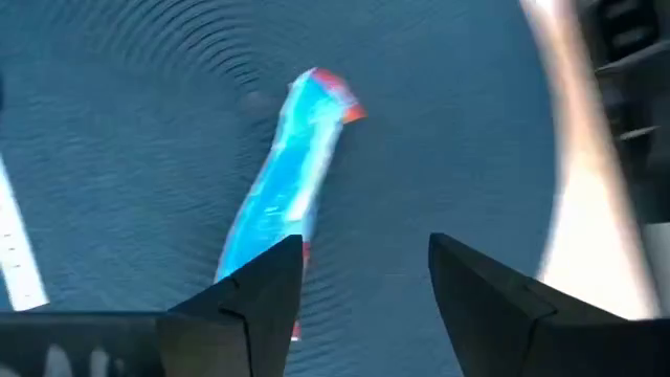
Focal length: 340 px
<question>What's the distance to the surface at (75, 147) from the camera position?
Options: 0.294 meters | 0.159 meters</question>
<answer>0.159 meters</answer>
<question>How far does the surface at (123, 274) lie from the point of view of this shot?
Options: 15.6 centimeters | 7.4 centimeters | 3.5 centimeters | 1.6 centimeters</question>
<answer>15.6 centimeters</answer>
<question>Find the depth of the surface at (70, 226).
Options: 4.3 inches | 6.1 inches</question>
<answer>6.1 inches</answer>
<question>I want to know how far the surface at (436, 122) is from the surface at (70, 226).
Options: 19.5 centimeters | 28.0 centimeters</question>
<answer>19.5 centimeters</answer>
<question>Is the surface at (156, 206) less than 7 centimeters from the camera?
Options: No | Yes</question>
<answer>No</answer>
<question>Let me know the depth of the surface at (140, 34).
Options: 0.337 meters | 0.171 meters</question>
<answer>0.171 meters</answer>
